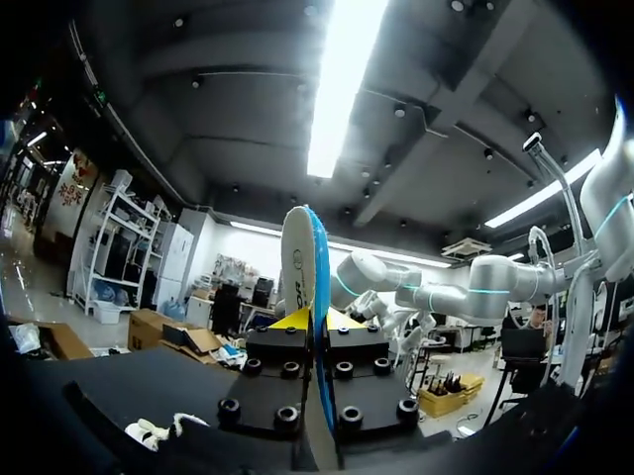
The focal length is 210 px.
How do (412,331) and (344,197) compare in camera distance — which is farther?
(344,197)

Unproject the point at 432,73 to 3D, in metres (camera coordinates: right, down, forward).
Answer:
(1.047, -1.467, 1.302)

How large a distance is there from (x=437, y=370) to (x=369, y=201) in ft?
10.486

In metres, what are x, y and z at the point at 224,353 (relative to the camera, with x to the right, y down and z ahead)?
(-0.681, 0.877, 1.212)

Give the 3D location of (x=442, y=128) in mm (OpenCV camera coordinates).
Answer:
(1384, -1171, 1846)

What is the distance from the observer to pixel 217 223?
511.3 cm

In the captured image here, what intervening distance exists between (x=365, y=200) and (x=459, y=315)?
3.804m

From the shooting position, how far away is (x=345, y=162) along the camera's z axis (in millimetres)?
3373

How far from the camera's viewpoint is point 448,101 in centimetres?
148.9

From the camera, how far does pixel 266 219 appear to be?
4.691 m

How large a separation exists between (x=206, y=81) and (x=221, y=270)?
4.136 metres

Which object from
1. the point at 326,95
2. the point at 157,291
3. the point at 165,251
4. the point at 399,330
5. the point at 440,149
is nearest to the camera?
the point at 326,95

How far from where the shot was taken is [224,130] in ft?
9.811

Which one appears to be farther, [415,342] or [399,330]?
[399,330]

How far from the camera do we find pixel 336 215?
493.2cm

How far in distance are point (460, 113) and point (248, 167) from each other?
3798 millimetres

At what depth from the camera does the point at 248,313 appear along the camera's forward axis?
3.950 meters

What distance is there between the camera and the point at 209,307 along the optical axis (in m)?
3.330

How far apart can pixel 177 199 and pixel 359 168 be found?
13.240 ft

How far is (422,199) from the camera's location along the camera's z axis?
3900mm

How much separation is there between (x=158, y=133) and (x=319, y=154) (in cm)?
284.8

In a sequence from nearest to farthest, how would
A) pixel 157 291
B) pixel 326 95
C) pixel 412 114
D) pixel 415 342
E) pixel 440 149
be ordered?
pixel 326 95
pixel 415 342
pixel 412 114
pixel 440 149
pixel 157 291

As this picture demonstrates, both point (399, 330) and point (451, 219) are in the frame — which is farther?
point (451, 219)
